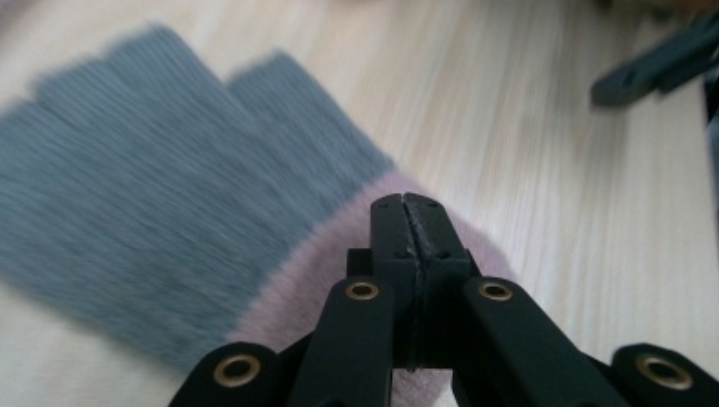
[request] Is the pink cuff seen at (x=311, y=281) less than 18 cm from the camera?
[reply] yes
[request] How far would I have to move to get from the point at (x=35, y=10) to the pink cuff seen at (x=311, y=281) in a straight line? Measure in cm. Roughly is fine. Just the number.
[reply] 14
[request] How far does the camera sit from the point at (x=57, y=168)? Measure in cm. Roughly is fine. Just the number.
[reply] 13
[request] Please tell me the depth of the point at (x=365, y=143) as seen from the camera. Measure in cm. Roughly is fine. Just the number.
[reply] 15
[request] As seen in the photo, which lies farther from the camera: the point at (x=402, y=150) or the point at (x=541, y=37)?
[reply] point at (x=541, y=37)
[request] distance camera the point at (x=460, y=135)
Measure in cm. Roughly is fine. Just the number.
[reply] 16
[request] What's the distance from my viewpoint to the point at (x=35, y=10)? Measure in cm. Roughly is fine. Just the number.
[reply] 15
